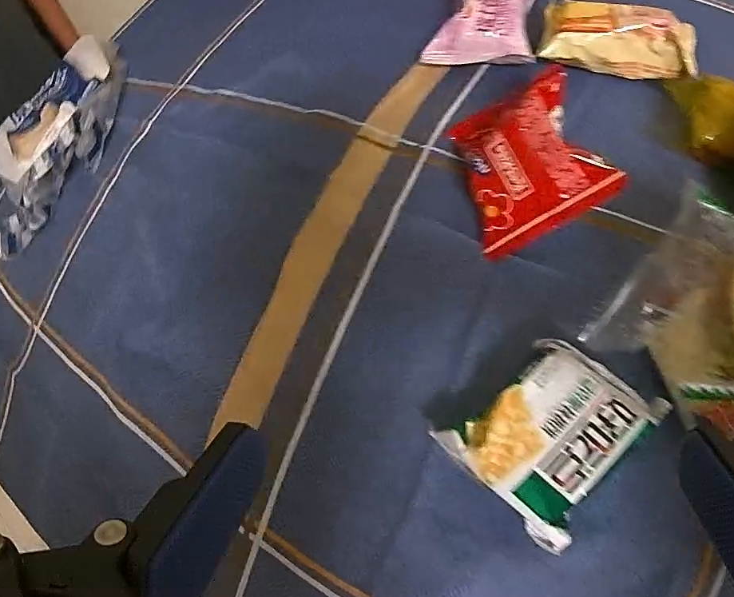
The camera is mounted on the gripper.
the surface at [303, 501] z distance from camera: 20.7cm
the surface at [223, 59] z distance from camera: 35.6cm
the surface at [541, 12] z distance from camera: 28.6cm
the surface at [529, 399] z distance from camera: 17.4cm
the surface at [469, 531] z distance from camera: 18.2cm
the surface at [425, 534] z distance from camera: 18.7cm
